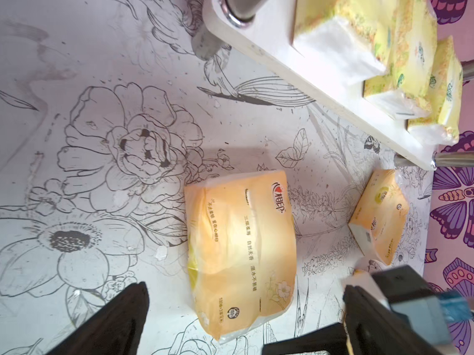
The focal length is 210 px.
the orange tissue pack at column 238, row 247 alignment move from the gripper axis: 0.7 centimeters to the left and 4.0 centimeters down.
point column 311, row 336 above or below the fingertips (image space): Below.
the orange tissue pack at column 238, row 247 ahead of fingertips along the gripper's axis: 7.0 centimeters.
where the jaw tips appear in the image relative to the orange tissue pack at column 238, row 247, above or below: Below.
